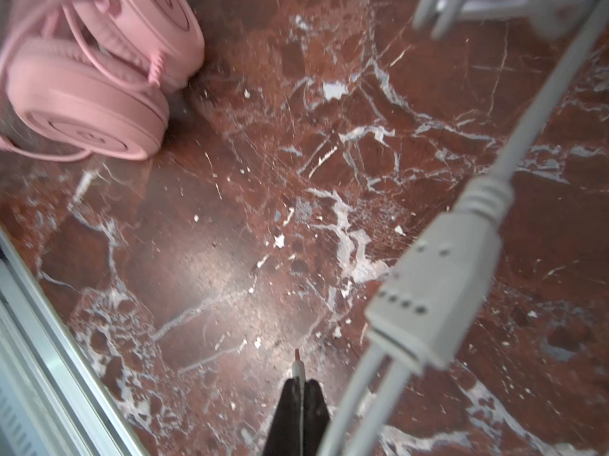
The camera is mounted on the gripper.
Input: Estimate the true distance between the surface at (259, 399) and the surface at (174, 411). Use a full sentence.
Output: The vector from the surface at (259, 399) to the surface at (174, 411) has a length of 0.085m.
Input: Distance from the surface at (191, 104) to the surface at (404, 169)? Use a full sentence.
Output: In the real scene, the surface at (404, 169) and the surface at (191, 104) are separated by 0.202m, point to point.
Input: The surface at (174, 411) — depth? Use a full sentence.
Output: From where the picture was taken, the surface at (174, 411) is about 0.240m away.
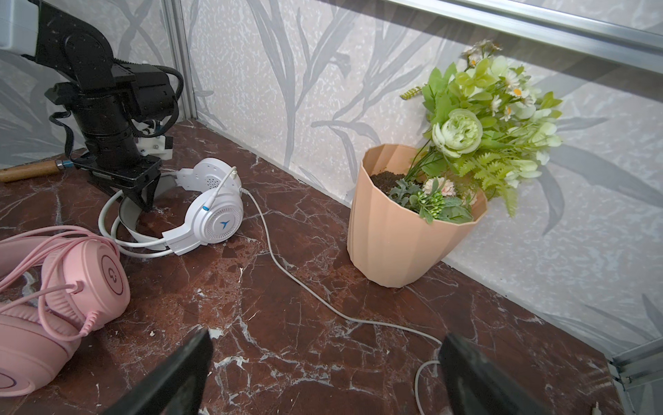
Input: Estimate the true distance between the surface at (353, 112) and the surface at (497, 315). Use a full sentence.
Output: The vector from the surface at (353, 112) to the surface at (497, 315) has a length of 0.468m.
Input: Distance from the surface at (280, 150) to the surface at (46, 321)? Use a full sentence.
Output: In the real scene, the surface at (46, 321) and the surface at (280, 150) are separated by 0.536m, point to point.
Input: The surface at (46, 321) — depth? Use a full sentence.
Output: From where the picture was taken, the surface at (46, 321) is about 0.219m away.
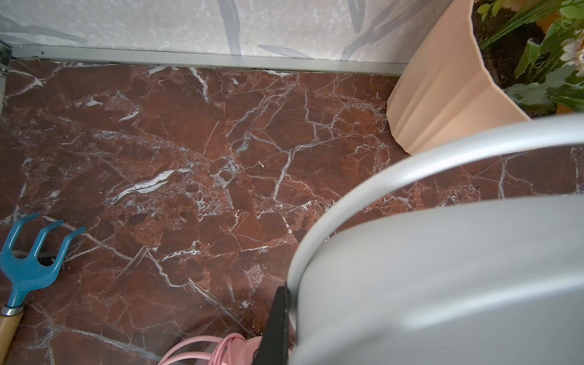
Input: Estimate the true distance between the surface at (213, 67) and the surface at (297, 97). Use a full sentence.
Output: The vector from the surface at (213, 67) to the surface at (297, 97) has a length of 0.154m.
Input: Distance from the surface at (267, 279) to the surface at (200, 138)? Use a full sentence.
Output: In the real scene, the surface at (200, 138) and the surface at (267, 279) are separated by 0.237m, point to point.
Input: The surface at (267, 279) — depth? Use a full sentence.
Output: From where the picture was taken, the surface at (267, 279) is about 0.319m away.
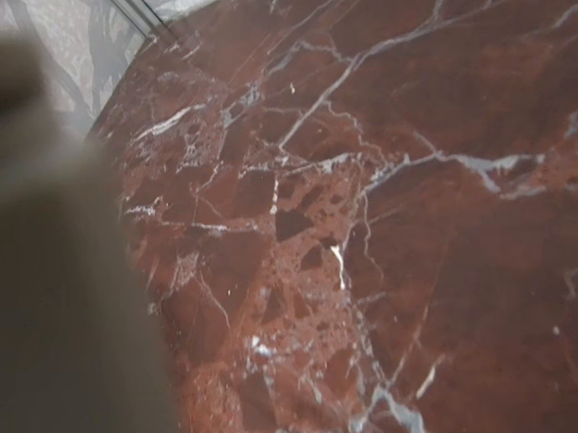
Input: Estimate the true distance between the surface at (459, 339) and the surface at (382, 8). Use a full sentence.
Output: The vector from the surface at (459, 339) to the surface at (382, 8) has a length of 0.245m.
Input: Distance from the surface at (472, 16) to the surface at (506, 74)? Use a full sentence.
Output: In the real scene, the surface at (506, 74) and the surface at (472, 16) are separated by 0.056m, point to point.
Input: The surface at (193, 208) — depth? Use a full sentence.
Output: From where the picture was taken, the surface at (193, 208) is about 0.373m away.
